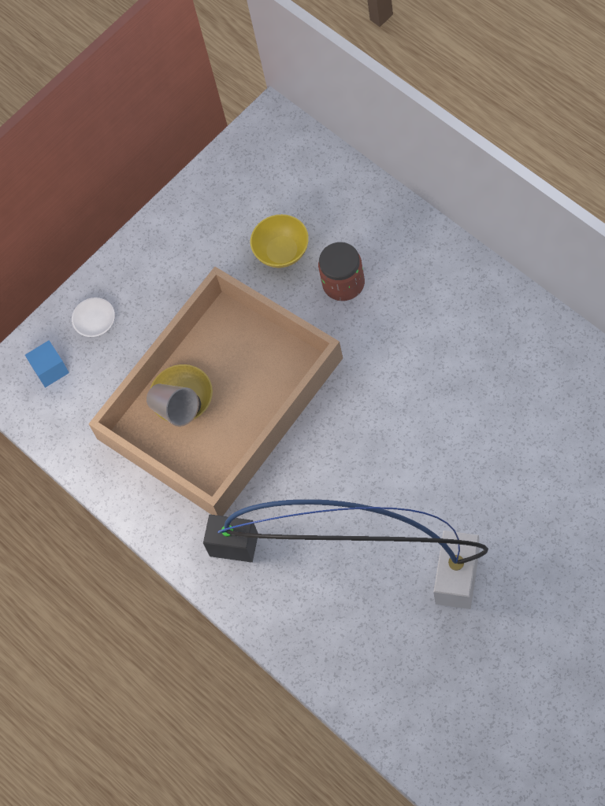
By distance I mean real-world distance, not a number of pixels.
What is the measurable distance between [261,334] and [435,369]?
0.348 metres

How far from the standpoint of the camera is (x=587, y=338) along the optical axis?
337.9 centimetres

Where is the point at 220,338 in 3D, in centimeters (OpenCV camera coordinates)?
(-16.1, -12.7, 346.5)

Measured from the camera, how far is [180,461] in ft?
11.051

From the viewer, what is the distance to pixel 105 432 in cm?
333.1

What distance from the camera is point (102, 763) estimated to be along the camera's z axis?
151.08 inches

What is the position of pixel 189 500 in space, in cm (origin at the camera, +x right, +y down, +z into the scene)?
(-21.3, 18.4, 333.7)

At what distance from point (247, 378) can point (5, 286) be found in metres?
0.720

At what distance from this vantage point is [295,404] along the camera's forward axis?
3.333 meters

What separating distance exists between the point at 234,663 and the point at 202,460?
70.6cm

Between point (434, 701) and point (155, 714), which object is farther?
point (155, 714)

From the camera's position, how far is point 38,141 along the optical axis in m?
3.605

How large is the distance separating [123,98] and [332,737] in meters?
1.436

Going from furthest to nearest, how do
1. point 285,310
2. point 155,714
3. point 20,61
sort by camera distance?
point 20,61 → point 155,714 → point 285,310

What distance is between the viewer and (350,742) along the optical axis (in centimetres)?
311.6

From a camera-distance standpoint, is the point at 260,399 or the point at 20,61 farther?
the point at 20,61

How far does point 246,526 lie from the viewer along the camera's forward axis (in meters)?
3.217
